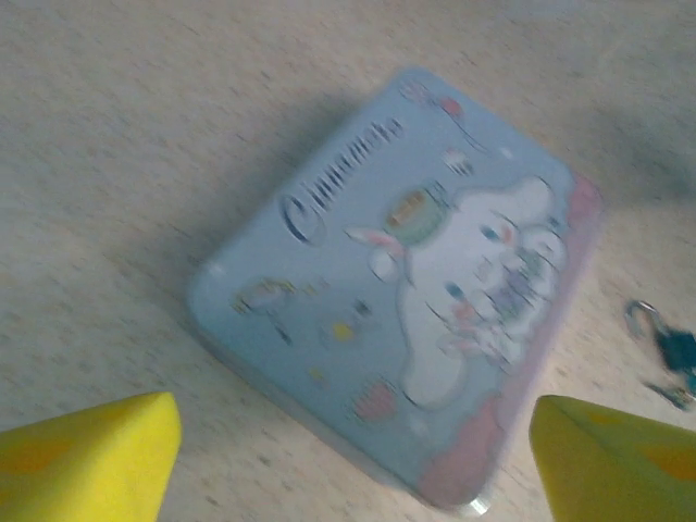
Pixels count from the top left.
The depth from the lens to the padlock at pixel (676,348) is 0.278 m.
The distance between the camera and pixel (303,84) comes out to 0.303 m.
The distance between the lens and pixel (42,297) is 0.212 m.
